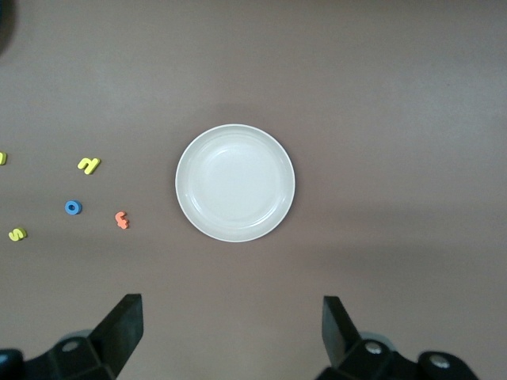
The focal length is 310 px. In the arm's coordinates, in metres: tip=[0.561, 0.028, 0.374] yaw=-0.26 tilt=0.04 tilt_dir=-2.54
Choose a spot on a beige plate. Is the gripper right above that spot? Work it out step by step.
Beige plate: at (234, 182)
Going straight down, the gripper lands at: (252, 195)
Offset right in the image ~ -0.031 m
Offset up in the image ~ 0.022 m
Image right, in the arm's axes = (cos(yaw), sin(yaw)) = (cos(-0.26), sin(-0.26)) = (0.966, -0.257)
Image up, in the arm's axes = (-sin(yaw), cos(yaw)) = (0.257, 0.966)
Move = offset right * image right + offset up * image up = -0.031 * (0.966, -0.257) + 0.022 * (0.257, 0.966) = (-0.024, 0.029) m
Goal = tip + move = (0.561, 0.028) + (-0.024, 0.029) = (0.537, 0.057) m
Length of the move = sqrt((-0.024)**2 + 0.029**2) = 0.038 m
Lined up (within 0.02 m)? 0.038 >= 0.02, so no
